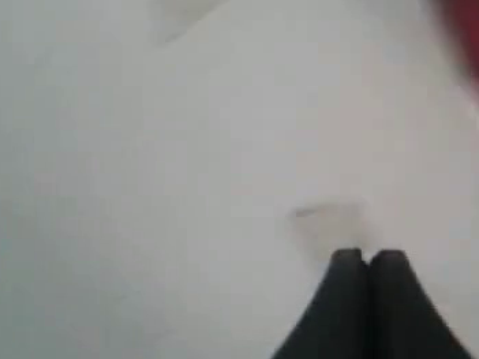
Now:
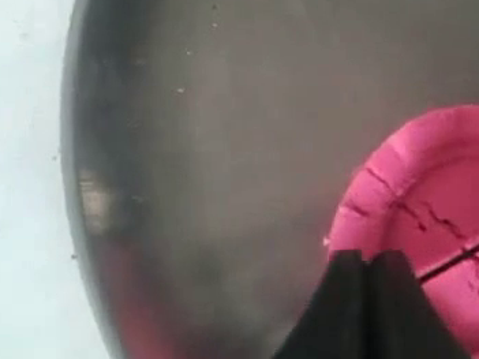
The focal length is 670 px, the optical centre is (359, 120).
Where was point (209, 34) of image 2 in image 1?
out of view
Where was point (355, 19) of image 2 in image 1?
out of view
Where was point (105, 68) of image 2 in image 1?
out of view
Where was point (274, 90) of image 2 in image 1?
out of view
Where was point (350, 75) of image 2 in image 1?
out of view
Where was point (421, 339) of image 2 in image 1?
on the gripper
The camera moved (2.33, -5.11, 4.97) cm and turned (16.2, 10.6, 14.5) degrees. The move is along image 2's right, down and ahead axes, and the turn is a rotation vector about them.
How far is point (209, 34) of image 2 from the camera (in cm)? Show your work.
In image 1: out of view, so can't triangulate
Estimated depth: about 17.6 cm
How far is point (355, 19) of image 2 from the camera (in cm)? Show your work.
In image 1: out of view, so can't triangulate
Estimated depth: about 17.8 cm
